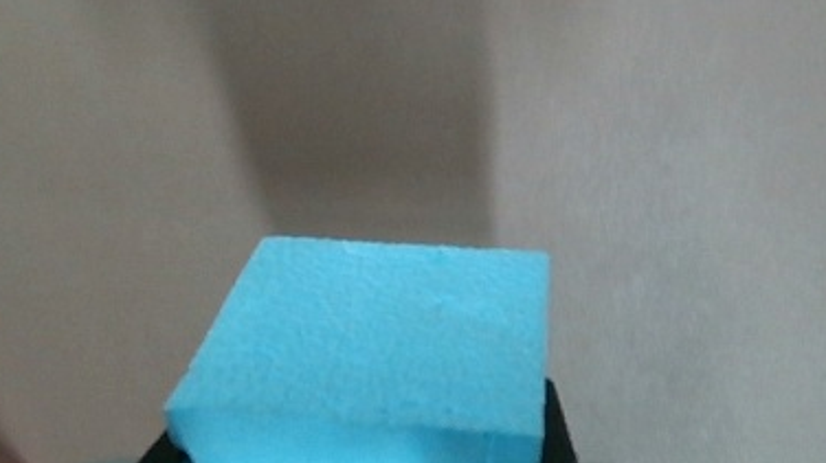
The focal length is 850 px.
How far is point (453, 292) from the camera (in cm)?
15.3
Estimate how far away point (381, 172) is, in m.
0.237
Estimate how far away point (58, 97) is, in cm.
23.9
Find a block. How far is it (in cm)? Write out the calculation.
Position in the image: (359, 404)
Endpoints: (174, 441), (541, 441)
Apparent size = 541 - 174 = 367 px
True size ≈ 5.4 cm
Depth = focal length × true size / apparent size = 850 × 5.4 / 367 = 12.5 cm
